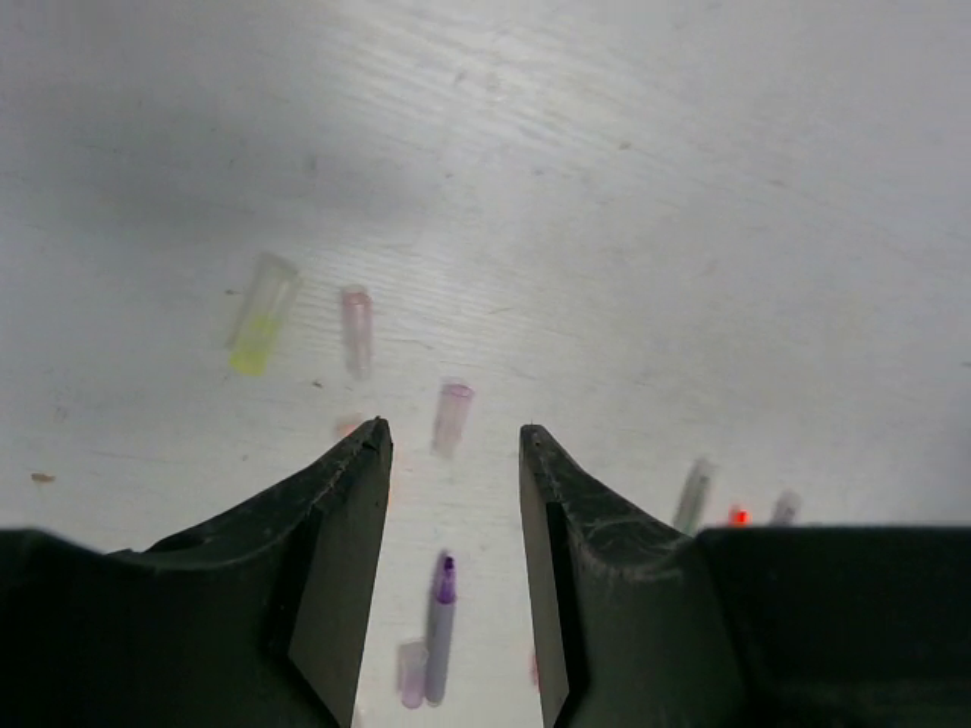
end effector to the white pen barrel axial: 0.5 centimeters.
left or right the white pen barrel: Left.
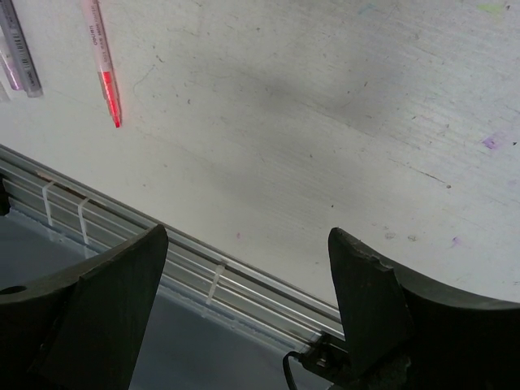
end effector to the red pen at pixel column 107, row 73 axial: 13.6 centimeters.
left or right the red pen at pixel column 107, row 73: Left.
